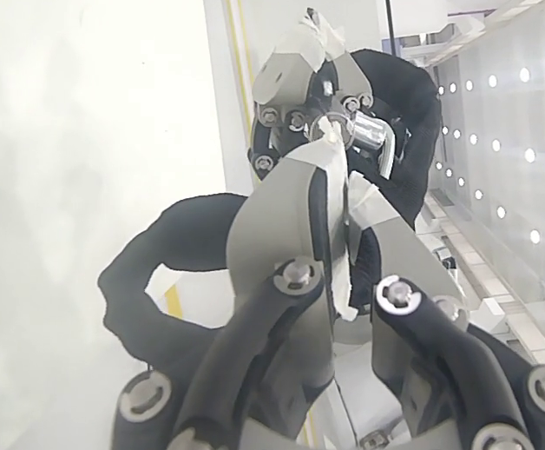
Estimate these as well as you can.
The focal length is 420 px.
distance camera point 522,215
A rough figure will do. 5.80 m or so.
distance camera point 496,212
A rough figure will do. 6.46 m or so.
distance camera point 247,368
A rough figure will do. 0.08 m or so.
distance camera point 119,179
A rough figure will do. 0.46 m or so.
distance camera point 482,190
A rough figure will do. 6.74 m or so.
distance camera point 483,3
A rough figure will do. 5.09 m or so.
